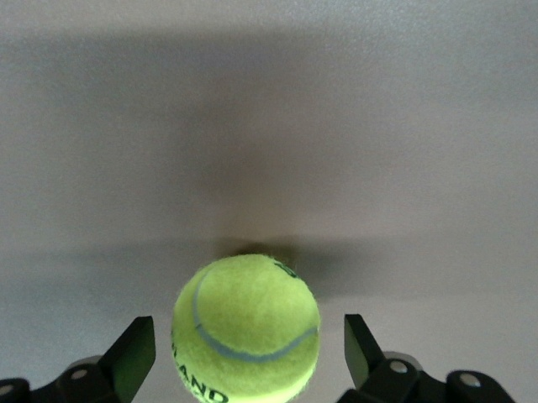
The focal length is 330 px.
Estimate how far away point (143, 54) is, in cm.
12.6
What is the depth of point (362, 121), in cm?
13.6
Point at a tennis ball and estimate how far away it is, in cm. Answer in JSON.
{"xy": [245, 323], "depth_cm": 12.3}
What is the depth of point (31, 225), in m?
0.163
